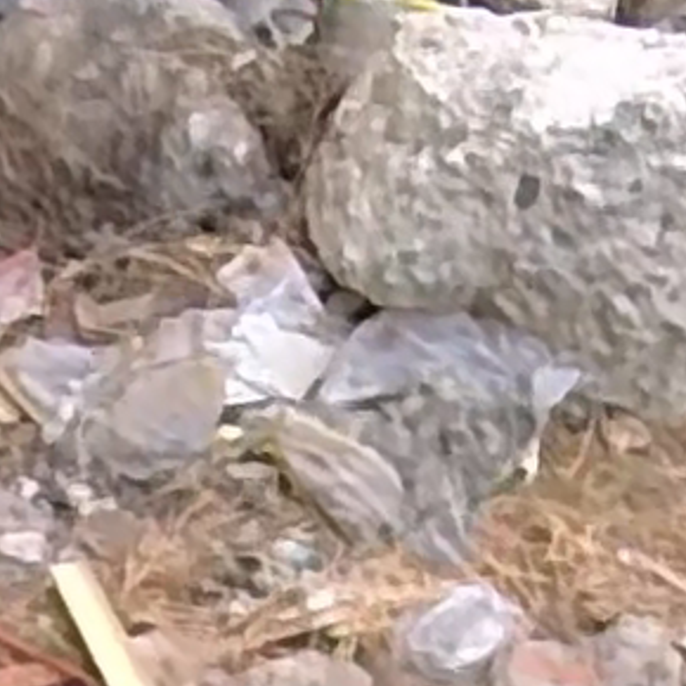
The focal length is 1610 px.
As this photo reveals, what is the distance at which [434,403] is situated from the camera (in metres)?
1.042

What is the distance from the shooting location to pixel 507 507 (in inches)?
41.51

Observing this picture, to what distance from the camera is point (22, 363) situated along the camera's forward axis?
3.741 feet

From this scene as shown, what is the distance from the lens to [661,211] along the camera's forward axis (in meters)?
1.010

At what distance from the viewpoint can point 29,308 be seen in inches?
47.04

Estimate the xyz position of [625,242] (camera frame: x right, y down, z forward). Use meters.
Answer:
(0.182, -0.065, 1.024)

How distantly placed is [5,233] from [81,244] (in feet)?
0.207

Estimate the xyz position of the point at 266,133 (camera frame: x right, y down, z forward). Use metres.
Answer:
(-0.059, -0.162, 1.258)

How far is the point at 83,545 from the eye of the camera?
104.2 cm

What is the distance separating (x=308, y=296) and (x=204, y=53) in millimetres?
205

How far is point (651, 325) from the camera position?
41.24 inches

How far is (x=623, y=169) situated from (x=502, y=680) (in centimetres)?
32.6

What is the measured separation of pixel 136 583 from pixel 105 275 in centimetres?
27.6

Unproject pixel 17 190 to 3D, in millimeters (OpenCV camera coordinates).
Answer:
(-241, -114, 1230)

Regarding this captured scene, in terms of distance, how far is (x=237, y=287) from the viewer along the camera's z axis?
1.192 metres

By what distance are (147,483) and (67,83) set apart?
32.8 cm

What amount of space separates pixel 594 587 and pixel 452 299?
221 millimetres

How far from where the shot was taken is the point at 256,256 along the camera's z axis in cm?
120.4
